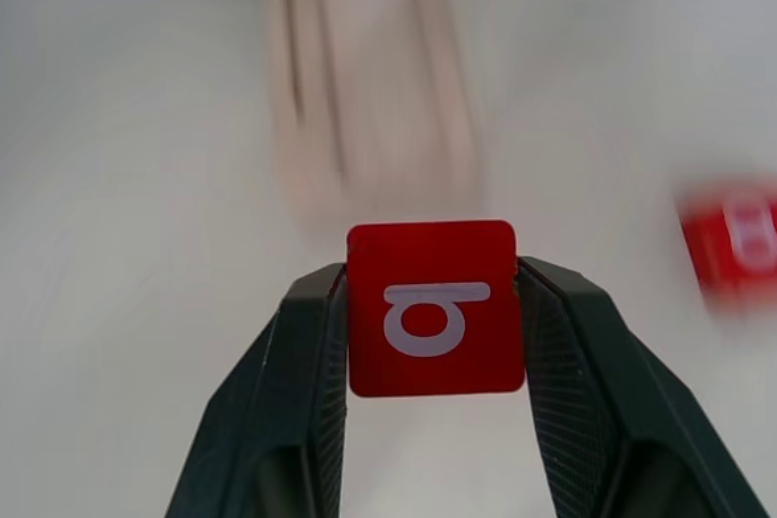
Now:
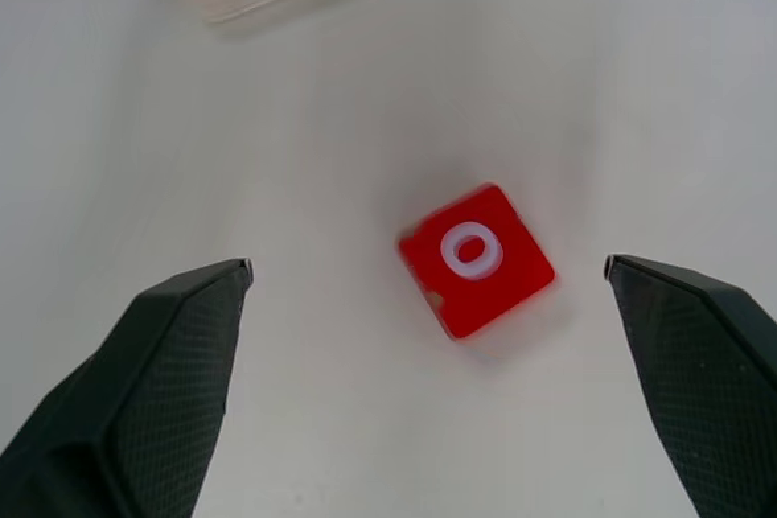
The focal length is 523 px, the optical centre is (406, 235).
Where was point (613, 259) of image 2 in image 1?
on the gripper
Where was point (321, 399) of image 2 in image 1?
out of view
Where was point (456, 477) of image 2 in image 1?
out of view
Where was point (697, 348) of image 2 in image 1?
on the gripper
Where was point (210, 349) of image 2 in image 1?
on the gripper
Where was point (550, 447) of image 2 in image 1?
out of view
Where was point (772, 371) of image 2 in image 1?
on the gripper
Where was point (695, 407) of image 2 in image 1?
on the gripper
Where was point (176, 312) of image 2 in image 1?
on the gripper
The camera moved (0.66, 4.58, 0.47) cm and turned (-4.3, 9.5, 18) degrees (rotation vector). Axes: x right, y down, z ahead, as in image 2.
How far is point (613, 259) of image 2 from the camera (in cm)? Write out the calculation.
Same point in image 1: it moves with the camera, so can't triangulate
Estimated depth ≈ 10.9 cm
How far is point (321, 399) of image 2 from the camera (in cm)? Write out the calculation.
Same point in image 1: out of view, so can't triangulate
Estimated depth ≈ 14.8 cm
